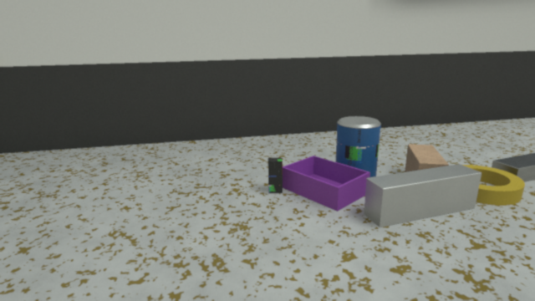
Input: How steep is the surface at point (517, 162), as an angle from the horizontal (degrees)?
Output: 0
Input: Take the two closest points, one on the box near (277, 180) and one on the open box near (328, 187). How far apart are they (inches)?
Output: 0.2
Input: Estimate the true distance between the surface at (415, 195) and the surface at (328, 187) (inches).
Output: 4.7
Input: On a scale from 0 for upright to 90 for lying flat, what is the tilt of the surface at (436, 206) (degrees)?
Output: 0
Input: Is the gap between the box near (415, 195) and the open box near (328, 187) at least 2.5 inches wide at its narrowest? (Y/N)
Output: N.
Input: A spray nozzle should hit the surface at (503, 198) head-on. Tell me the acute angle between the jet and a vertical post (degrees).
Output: 90
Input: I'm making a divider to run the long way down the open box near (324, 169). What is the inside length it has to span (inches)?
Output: 4.5
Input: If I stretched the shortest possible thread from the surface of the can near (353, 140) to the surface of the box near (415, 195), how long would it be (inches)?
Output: 3.4
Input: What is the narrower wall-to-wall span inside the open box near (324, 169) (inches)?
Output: 3.1
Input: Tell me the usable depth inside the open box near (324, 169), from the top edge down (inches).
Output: 1.4
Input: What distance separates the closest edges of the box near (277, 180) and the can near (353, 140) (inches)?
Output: 4.2
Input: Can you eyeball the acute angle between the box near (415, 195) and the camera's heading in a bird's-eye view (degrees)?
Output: 74
